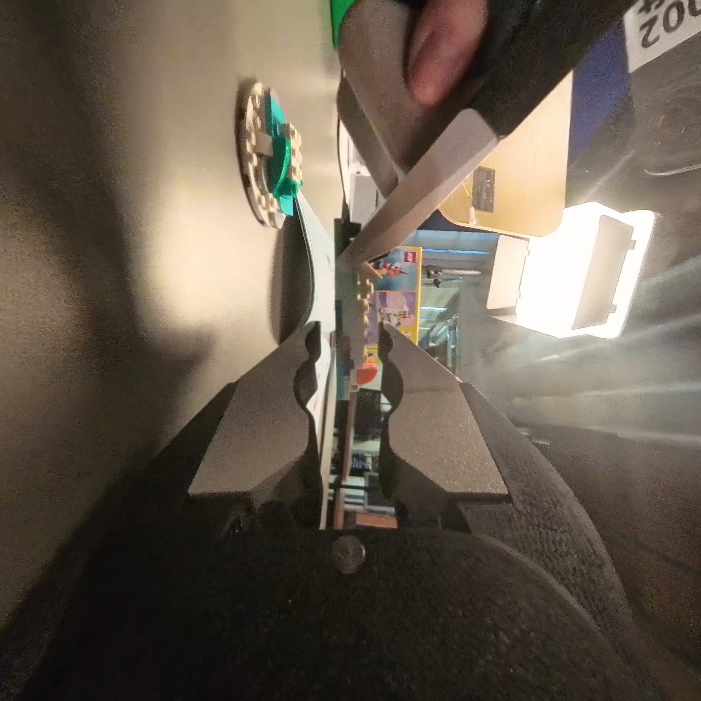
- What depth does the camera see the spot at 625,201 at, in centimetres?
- 264.9 cm.
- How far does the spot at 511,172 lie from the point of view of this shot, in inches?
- 18.7 in.
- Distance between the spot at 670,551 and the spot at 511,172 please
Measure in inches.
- 127.7 in.
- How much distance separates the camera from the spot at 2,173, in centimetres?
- 4.8 cm.
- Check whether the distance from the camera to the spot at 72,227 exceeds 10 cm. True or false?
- False.
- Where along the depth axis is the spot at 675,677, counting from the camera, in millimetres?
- 1979 mm.
